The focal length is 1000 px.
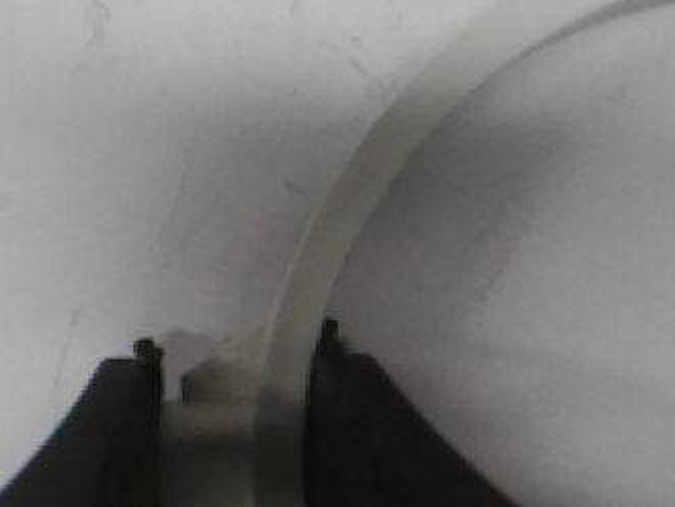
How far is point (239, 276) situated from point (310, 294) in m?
0.013

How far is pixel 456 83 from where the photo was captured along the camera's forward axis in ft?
0.429

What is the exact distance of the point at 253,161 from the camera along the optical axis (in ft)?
0.448

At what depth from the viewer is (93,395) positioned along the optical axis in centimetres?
10.9

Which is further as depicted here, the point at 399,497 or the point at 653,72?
the point at 653,72

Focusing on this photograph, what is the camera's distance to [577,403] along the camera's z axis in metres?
0.138

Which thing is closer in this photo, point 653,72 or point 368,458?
point 368,458

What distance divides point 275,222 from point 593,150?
1.70 inches

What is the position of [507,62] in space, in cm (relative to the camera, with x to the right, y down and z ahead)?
(2.2, -2.5, 13.2)

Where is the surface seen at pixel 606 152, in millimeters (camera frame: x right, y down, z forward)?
(35, -13, 138)

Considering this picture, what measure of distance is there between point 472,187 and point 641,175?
22 mm

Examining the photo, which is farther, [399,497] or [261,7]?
[261,7]

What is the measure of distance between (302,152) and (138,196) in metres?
0.023

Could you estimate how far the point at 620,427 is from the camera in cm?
13.8

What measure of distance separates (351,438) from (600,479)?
0.161 ft

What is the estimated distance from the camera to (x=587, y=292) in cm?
13.8

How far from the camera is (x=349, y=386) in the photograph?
112 millimetres

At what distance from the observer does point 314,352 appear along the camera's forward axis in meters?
0.128

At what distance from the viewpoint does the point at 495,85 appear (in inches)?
5.40

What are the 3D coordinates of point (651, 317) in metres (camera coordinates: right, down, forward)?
(0.041, 0.008, 0.138)

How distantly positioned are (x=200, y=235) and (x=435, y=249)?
0.032 m
